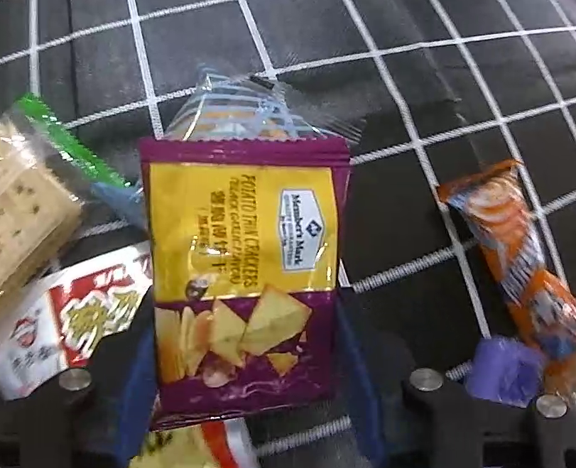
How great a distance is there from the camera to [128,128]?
0.15 metres

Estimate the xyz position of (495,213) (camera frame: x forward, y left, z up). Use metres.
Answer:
(0.145, -0.075, 0.006)

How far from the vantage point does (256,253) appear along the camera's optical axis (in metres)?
0.09

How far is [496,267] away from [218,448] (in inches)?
4.55

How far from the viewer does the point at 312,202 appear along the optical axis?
0.09 m

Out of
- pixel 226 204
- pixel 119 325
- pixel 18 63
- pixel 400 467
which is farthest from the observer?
pixel 18 63

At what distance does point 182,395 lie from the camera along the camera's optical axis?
0.306 feet

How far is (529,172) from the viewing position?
0.17 m

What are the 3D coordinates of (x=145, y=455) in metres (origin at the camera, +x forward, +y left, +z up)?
(0.115, 0.041, -0.068)

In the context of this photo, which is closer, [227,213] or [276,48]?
[227,213]

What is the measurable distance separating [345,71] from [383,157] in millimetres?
40

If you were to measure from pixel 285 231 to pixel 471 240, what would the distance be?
103mm

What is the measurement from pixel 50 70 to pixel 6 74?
22 mm

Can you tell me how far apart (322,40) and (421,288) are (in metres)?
0.11

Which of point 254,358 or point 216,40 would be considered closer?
point 254,358

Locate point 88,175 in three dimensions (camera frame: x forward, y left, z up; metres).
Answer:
(0.141, 0.070, 0.020)

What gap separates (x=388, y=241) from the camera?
158 mm

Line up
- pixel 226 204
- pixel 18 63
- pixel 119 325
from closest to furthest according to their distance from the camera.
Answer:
pixel 226 204 → pixel 119 325 → pixel 18 63

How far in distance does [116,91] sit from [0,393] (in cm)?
12.6

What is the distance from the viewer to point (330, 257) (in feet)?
0.31

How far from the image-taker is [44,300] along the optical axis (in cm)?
13.2

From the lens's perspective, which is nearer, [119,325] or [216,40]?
[119,325]

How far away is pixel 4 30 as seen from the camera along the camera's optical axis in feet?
0.51
